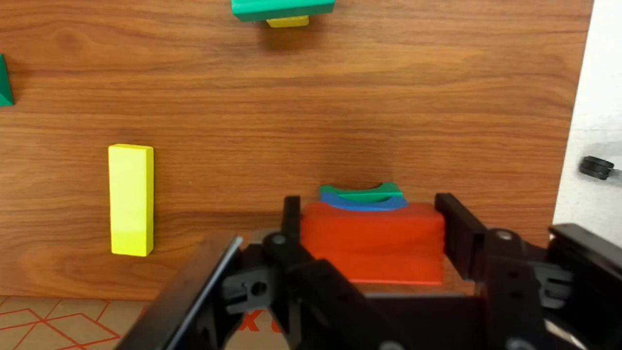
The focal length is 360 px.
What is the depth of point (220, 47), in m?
0.273
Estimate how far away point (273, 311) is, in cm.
12.0
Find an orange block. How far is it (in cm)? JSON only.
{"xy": [381, 246], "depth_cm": 15.5}
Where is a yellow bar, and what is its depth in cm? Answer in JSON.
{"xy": [130, 158], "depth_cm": 27.7}
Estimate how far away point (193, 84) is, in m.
0.280
